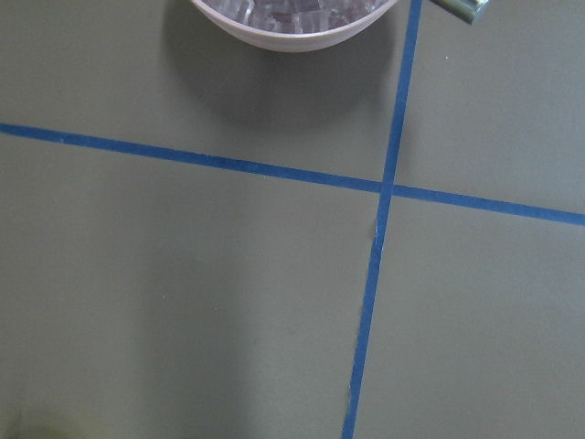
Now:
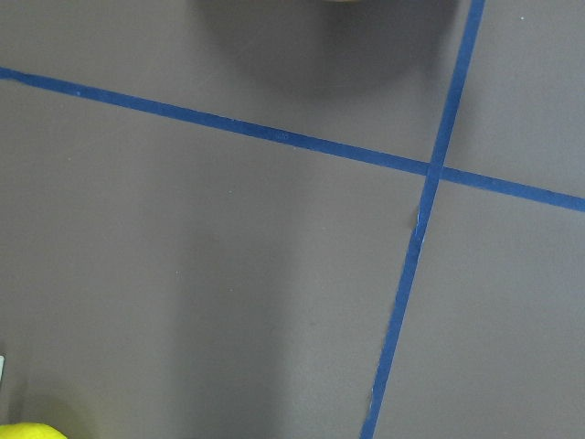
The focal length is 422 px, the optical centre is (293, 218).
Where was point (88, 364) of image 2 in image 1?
[83, 392]
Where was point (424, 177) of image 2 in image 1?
[378, 194]
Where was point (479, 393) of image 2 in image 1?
[442, 380]
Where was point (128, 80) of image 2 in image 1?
[109, 125]
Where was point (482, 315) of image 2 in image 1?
[438, 310]
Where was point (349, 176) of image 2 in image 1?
[314, 198]
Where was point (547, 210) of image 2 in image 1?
[483, 215]
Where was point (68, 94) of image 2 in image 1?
[52, 141]
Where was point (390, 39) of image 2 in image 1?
[339, 79]
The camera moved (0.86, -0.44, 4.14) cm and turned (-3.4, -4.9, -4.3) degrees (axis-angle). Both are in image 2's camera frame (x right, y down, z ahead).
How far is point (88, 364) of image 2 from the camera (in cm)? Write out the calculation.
Match in image 1: (83, 392)
Lens distortion: small
Corrected for the turn = (83, 392) rotated by (3.4, 4.9, 4.3) degrees = (119, 344)
Disparity in x = 119 - 88 = 31 px
Pixels from centre = 119 - 293 = -174 px
Depth = (focal length · move right - pixels from centre · move ahead) / disparity = (422 · 0.86 - (-174) · 4.14) / 31 = (362.92 - (-720.36)) / 31 = 1083.28 / 31 = 34.9 cm
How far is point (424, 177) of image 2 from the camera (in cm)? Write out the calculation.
Match in image 1: (378, 194)
Lens distortion: small
Corrected for the turn = (378, 194) rotated by (3.4, 4.9, 4.3) degrees = (419, 176)
Disparity in x = 419 - 424 = -5 px, too small to triangulate
Depth ≈ 32.4 cm
